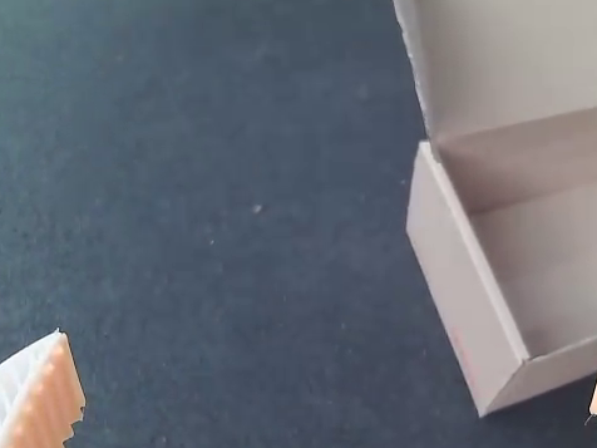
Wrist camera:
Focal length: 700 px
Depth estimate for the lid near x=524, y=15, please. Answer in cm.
32.9 cm

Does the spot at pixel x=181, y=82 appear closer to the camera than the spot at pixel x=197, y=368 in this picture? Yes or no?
no

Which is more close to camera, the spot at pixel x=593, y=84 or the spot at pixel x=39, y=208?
the spot at pixel x=593, y=84

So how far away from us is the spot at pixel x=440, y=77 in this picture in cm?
32.9 cm

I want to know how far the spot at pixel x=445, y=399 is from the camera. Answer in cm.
36.8 cm

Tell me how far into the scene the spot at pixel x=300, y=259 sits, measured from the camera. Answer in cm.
41.6 cm

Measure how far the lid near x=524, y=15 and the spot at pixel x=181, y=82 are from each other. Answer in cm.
26.2 cm

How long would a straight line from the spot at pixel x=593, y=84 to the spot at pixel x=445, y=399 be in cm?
19.6 cm

